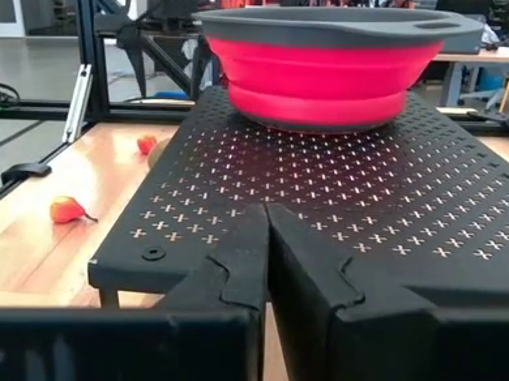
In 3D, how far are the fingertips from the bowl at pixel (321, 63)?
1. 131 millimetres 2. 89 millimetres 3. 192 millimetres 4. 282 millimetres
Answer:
3.
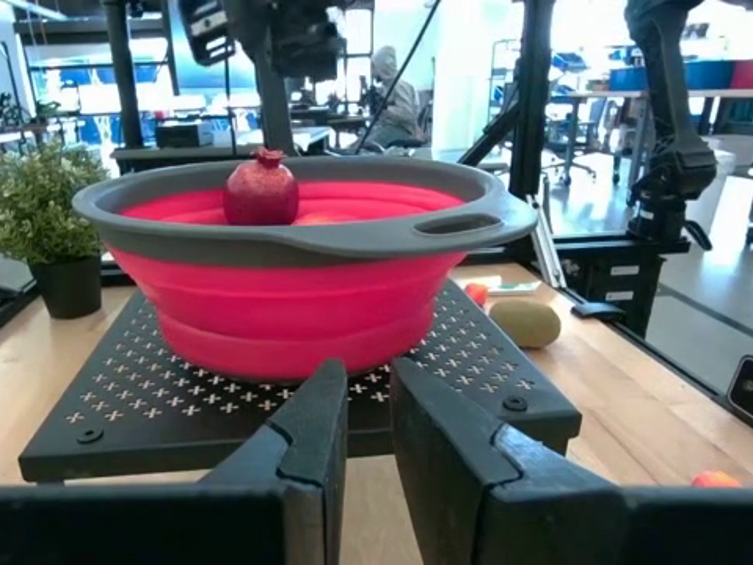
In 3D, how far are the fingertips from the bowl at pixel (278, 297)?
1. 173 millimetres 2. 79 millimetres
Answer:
2.
